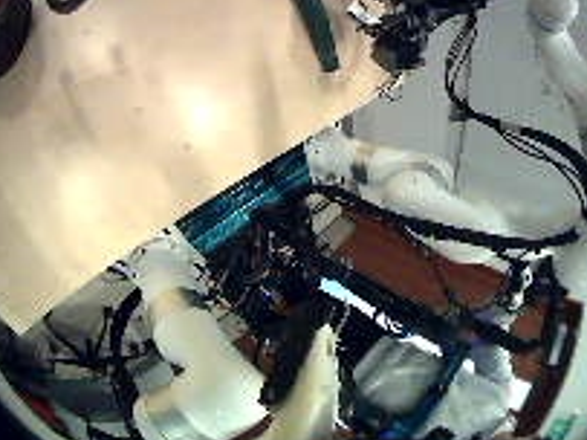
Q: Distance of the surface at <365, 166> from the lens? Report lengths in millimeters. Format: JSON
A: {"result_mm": 424}
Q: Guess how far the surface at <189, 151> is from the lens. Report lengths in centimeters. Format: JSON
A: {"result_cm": 30}
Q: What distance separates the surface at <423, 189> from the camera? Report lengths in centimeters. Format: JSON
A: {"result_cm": 30}
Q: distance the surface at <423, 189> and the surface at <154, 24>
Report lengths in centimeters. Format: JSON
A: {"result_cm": 45}
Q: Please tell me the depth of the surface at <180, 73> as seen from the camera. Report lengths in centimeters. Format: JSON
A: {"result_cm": 23}
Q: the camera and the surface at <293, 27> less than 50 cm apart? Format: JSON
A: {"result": true}
